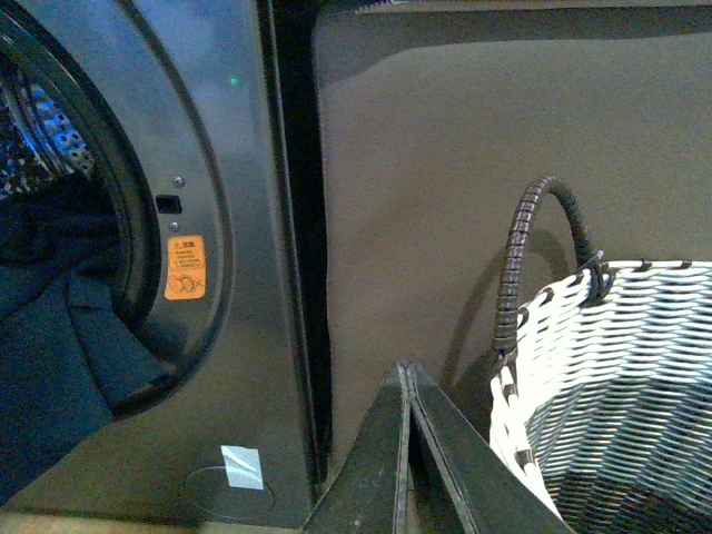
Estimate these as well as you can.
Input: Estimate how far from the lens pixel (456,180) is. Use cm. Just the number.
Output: 32.9
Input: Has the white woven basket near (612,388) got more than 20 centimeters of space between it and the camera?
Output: Yes
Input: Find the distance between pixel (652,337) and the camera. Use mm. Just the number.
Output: 370
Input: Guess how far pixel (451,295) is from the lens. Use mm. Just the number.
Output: 380
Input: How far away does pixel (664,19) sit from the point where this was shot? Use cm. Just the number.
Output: 26.8
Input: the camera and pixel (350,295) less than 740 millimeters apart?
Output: Yes
